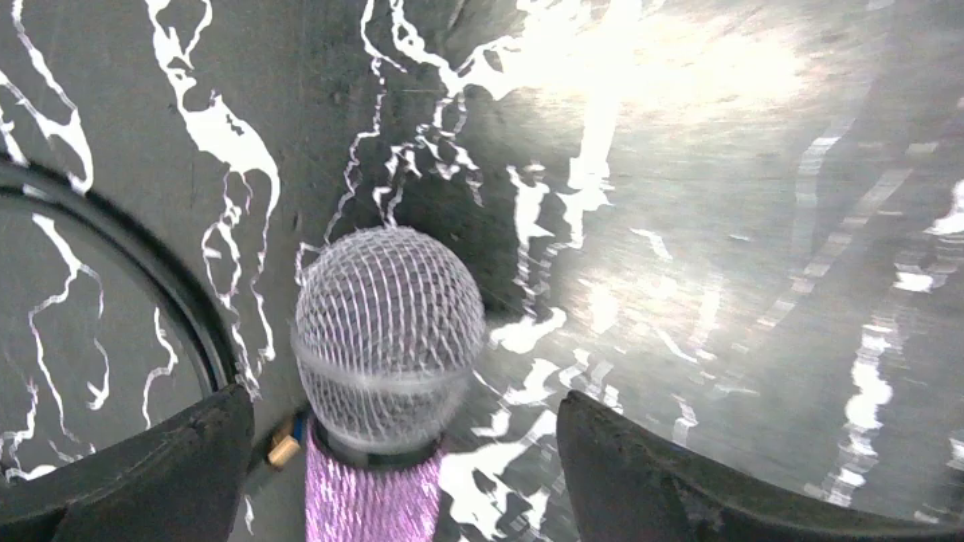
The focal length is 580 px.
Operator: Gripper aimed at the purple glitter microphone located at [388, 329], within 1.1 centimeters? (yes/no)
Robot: No.
